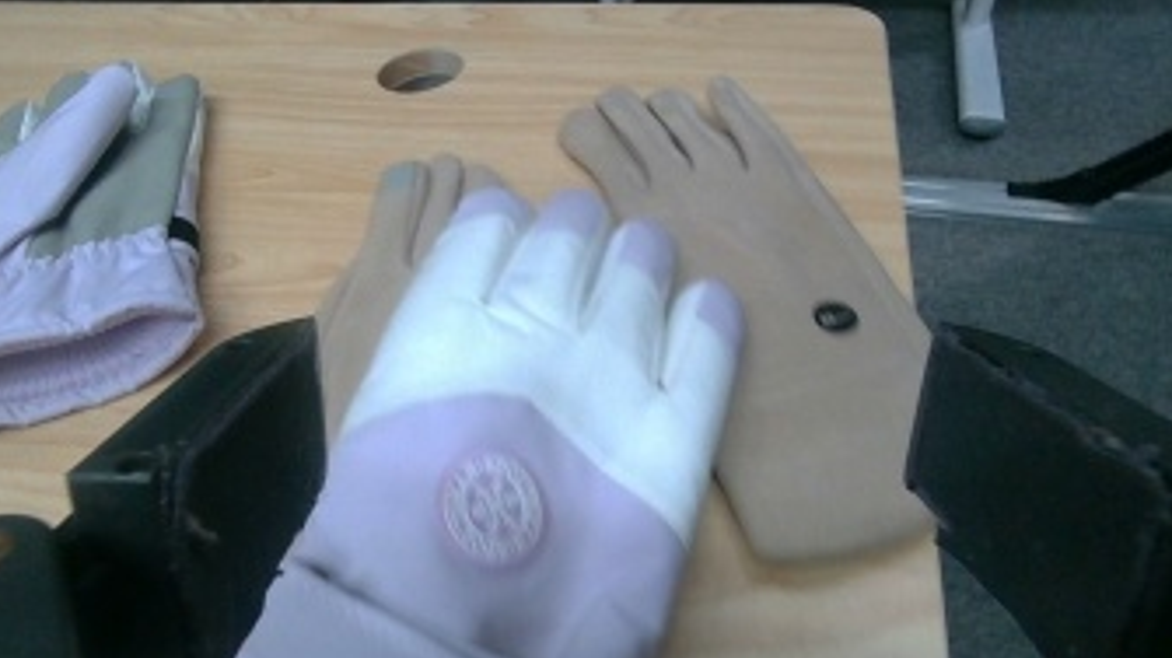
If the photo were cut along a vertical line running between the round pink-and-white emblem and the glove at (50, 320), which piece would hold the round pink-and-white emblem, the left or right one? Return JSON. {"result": "right"}
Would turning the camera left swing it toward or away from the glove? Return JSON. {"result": "toward"}
